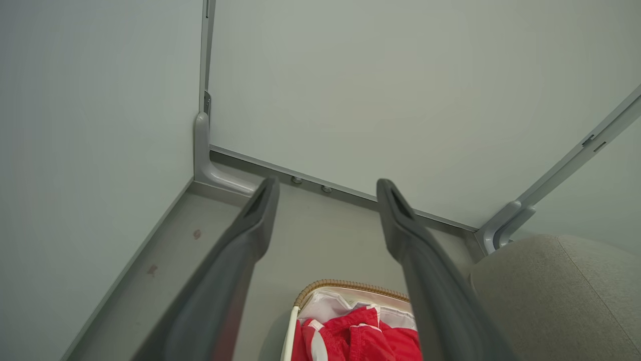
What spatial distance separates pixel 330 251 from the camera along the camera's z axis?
0.666 meters

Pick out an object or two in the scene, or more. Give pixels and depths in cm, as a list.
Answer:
- clothing (360,335): 41.6 cm

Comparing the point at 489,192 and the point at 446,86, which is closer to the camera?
the point at 446,86

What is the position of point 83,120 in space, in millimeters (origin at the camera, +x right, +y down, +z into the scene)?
(-239, -51, 234)

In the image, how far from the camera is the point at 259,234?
8.4 cm

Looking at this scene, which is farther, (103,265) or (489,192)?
(489,192)

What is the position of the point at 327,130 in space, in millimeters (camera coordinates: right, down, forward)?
(13, -109, 645)

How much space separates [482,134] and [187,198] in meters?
0.782

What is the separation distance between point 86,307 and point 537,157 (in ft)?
3.310

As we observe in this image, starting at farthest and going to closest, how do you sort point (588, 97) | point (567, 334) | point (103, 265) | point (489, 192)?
1. point (489, 192)
2. point (588, 97)
3. point (567, 334)
4. point (103, 265)

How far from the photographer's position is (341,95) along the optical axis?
22.95 inches

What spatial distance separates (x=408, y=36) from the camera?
1.631 ft

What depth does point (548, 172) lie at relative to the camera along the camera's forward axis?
0.696 meters

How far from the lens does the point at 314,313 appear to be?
0.434 metres

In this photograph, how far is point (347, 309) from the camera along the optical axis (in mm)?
458

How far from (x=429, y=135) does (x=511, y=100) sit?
0.195m

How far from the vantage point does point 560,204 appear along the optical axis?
76.3cm

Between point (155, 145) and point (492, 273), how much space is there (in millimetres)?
736
